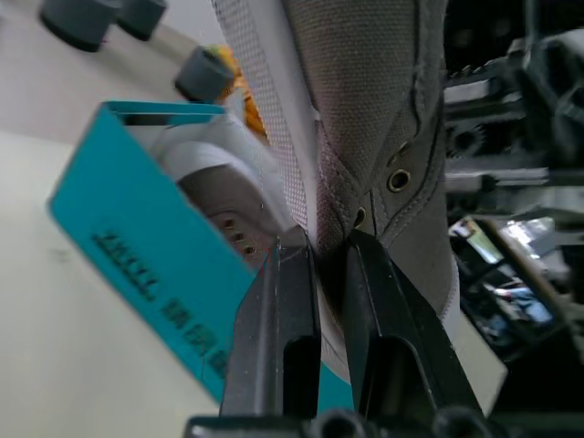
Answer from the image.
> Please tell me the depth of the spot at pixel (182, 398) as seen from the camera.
189 mm
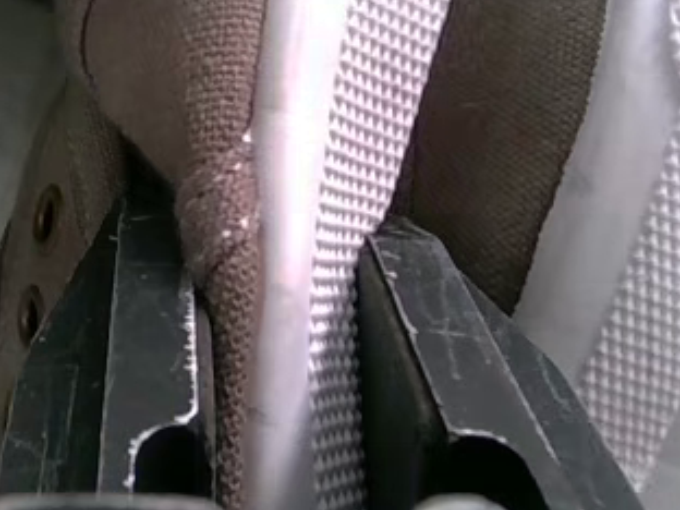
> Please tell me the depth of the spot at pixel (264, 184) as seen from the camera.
72 mm
